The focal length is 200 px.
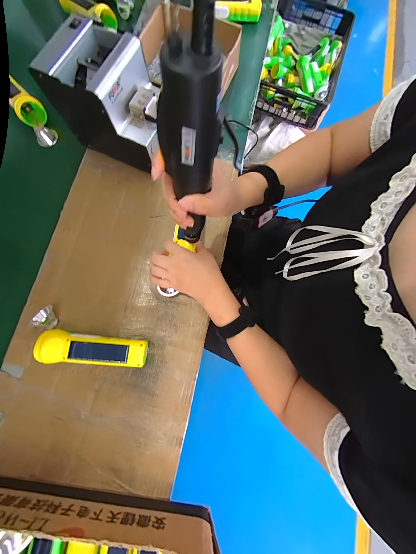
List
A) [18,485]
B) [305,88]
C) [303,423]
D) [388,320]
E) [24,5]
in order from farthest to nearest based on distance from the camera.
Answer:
[305,88], [24,5], [18,485], [303,423], [388,320]

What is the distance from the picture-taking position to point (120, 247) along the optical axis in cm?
41.2

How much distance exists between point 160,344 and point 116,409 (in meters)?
0.128

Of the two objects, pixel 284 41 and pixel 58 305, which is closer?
pixel 58 305

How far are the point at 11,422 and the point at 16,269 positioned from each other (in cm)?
79.1

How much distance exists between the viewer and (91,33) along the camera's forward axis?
0.326 m

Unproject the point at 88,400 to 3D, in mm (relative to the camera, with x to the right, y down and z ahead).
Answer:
(-205, 213, 348)

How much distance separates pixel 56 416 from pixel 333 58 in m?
1.668

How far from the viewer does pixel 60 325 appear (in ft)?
1.198

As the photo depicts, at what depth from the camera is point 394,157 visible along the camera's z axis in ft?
0.632

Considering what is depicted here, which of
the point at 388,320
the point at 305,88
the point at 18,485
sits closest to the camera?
the point at 388,320

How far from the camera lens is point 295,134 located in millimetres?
1050

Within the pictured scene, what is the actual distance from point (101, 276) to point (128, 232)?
0.104 metres

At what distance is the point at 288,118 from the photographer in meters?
0.985

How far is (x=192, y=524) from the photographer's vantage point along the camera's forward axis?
28.2cm

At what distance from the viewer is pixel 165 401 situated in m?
0.348

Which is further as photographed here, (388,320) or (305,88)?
(305,88)

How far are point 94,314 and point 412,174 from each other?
1.522 ft

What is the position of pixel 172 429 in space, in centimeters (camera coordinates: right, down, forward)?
(-5.9, 25.6, 33.9)

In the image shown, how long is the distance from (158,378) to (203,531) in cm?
20.4

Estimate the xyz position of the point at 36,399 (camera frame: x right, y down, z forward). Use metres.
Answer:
(-0.294, 0.211, 0.347)

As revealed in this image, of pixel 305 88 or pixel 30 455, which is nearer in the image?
pixel 30 455

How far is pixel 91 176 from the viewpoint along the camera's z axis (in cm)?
41.4
